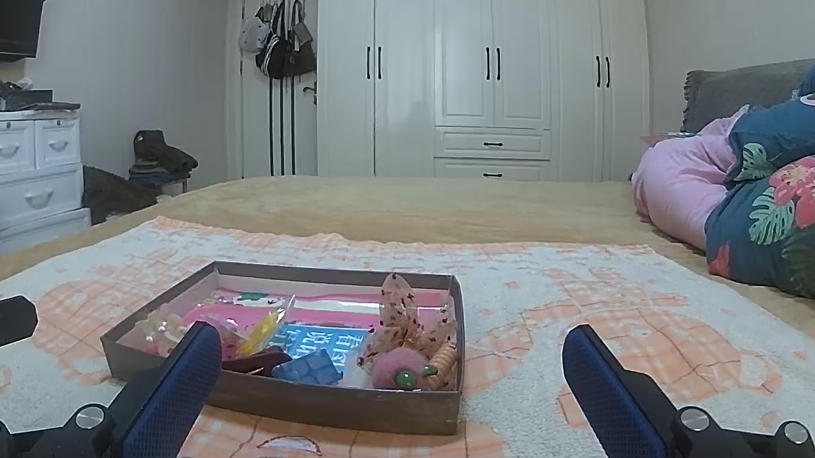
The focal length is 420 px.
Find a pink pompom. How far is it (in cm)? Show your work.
Location: (390, 362)
Opposite edges: (371, 376), (425, 358)
Size in the image = √((425 - 371)² + (376 - 358)²) = 57 px
Real size ≈ 3.9 cm
Distance from the camera = focal length × real size / size in the image = 420 × 3.9 / 57 = 28.7 cm
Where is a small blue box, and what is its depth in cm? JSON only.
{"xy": [313, 368], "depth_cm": 29.9}
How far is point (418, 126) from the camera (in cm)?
277.2
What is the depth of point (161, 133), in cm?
239.9
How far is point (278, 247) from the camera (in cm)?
69.3
